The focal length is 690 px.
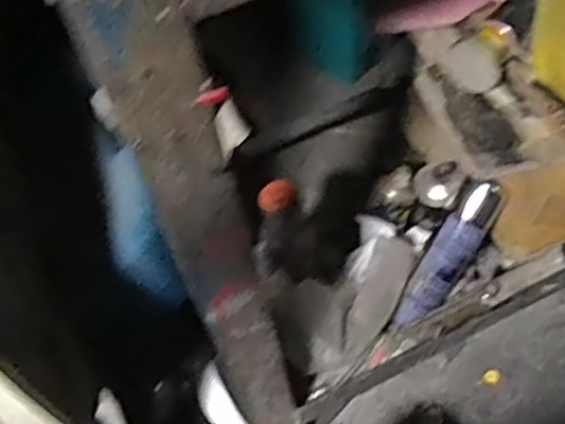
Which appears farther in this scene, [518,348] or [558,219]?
[518,348]

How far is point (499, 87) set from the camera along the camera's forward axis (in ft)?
2.090

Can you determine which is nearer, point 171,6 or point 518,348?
point 171,6

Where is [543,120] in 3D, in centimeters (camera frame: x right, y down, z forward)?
(23.3, -8.1, 62.0)

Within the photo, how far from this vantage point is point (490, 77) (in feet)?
2.034

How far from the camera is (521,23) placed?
24.60 inches

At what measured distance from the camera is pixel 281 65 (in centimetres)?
112.9

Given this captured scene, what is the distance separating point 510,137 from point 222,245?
307 mm

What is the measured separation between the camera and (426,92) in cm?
65.5

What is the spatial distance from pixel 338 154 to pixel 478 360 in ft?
1.233

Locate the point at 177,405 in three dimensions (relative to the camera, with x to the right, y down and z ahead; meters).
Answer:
(-0.120, 0.223, 0.784)

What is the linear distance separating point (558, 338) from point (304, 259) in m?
0.355

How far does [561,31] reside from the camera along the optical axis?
60.6cm

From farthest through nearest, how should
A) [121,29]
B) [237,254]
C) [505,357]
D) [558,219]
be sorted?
[505,357]
[558,219]
[237,254]
[121,29]

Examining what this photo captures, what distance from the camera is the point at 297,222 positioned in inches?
29.98

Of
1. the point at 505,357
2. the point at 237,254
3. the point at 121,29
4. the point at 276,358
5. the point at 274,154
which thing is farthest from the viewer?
the point at 274,154

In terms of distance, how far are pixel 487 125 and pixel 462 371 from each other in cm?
35.5

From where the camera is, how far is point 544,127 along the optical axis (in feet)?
2.029

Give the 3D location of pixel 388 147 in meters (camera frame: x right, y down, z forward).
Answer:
(0.159, -0.094, 1.042)

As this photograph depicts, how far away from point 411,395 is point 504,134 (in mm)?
375

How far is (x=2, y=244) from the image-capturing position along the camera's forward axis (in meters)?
0.767

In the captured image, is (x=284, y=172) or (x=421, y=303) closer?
(x=421, y=303)

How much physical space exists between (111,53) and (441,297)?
22.27 inches
